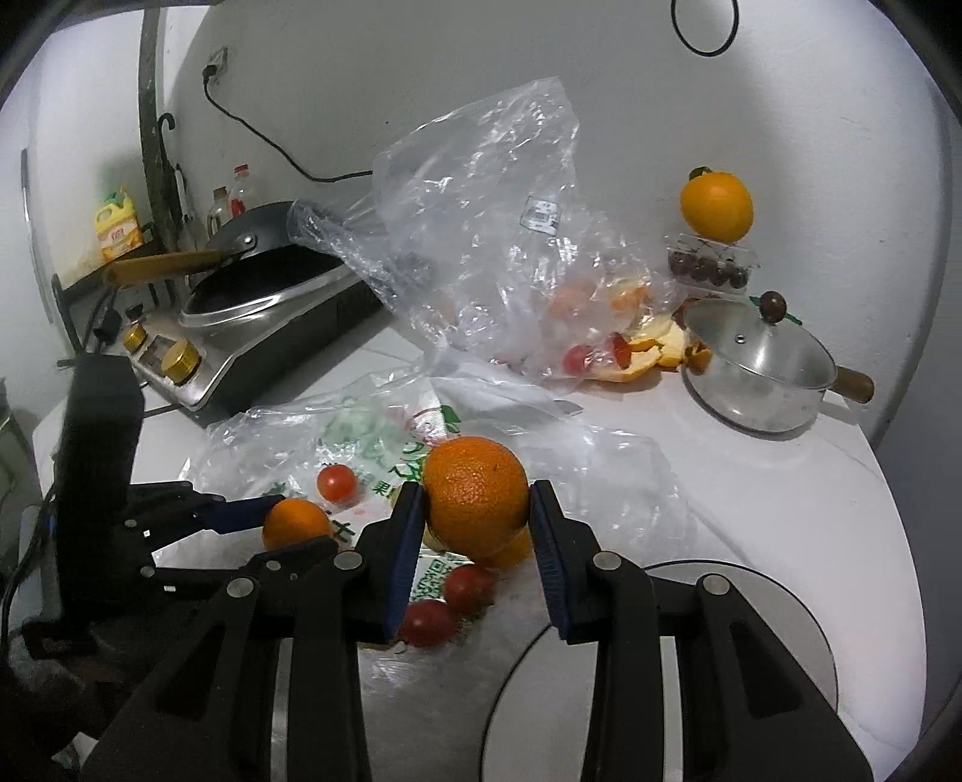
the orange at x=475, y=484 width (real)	3.1 centimetres
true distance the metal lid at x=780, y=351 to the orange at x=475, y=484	32.6 centimetres
